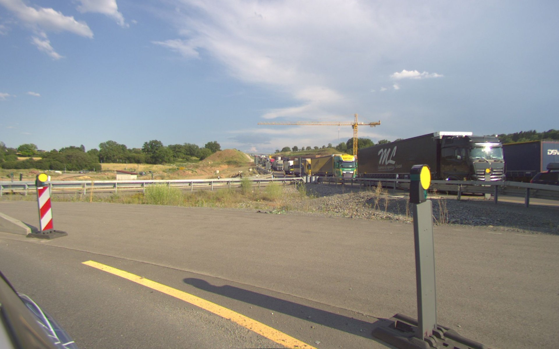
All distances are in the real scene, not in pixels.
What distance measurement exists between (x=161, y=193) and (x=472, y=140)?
60.1 feet

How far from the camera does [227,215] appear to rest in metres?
9.56

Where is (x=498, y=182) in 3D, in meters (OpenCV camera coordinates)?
(8.76, 0.36, 11.41)

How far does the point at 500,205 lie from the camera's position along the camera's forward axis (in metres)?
10.5

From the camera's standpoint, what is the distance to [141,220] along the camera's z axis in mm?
8930

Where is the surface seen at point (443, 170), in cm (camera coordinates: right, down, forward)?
(1114, -19, 1918)

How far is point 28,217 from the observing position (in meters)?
9.59

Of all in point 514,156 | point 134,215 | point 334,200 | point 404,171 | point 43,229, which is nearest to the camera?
point 43,229

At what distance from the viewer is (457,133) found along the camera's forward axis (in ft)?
64.6

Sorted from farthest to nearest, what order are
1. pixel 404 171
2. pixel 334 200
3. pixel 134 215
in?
pixel 404 171 > pixel 334 200 > pixel 134 215

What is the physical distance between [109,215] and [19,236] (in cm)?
301

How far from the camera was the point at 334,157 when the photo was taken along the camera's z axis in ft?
139

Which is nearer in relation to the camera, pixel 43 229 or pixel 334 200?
pixel 43 229

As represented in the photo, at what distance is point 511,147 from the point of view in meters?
25.3

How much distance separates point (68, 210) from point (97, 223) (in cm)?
385

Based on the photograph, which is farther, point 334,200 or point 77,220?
point 334,200

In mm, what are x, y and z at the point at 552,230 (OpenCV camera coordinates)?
(6321, 1267, 6627)

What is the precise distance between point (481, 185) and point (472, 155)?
210 inches

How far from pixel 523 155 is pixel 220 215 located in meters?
27.0

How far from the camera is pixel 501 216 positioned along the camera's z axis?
9018 millimetres

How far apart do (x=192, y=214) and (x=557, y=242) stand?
938cm

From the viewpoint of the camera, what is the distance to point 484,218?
30.2 ft
